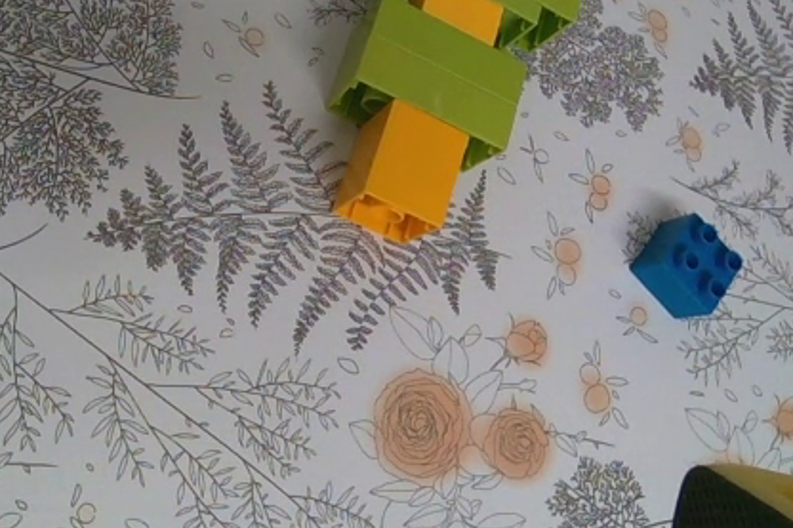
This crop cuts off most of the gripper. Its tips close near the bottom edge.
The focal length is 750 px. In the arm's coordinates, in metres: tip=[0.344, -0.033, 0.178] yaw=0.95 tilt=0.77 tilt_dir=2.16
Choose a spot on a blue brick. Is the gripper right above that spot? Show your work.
Blue brick: pixel (687, 267)
Where the gripper would land: (146, 459)
Offset right in the picture ≈ 0.216 m
Offset up in the picture ≈ 0.072 m
Picture right, in the arm's axes = (cos(yaw), sin(yaw)) = (cos(0.95), sin(0.95)) = (0.582, 0.813)
Picture up, in the arm's axes = (-sin(yaw), cos(yaw)) = (-0.813, 0.582)
Move = offset right * picture right + offset up * picture up = 0.216 * (0.582, 0.813) + 0.072 * (-0.813, 0.582) = (0.067, 0.218) m
New position = tip + move = (0.344, -0.033) + (0.067, 0.218) = (0.411, 0.185) m
Distance to move = sqrt(0.067^2 + 0.218^2) = 0.228 m
Lined up (within 0.02 m)? 0.228 >= 0.02, so no
